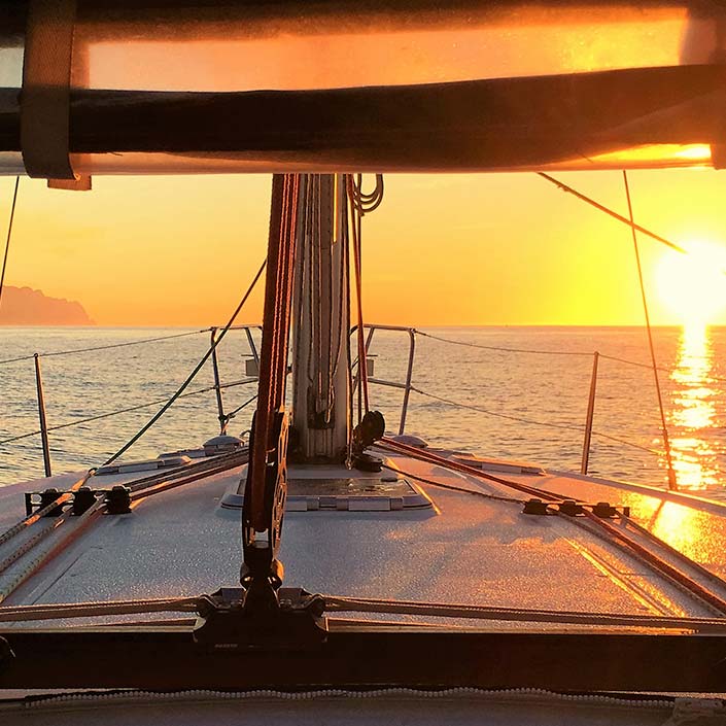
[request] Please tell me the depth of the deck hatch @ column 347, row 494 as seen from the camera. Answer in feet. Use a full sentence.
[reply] The estimated depth of the deck hatch @ column 347, row 494 from the camera is 12.3 feet.
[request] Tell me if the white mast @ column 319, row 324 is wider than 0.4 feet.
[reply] Yes.
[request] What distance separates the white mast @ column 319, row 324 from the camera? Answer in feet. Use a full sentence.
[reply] The distance between the lens and the white mast @ column 319, row 324 is 13.4 feet.
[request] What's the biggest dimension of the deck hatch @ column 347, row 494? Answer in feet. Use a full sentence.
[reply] End to end, the deck hatch @ column 347, row 494 spans about 1.9 feet.
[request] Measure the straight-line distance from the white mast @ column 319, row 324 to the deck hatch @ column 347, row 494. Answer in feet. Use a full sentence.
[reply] In the real scene, the white mast @ column 319, row 324 and the deck hatch @ column 347, row 494 are separated by 2.0 feet, point to point.
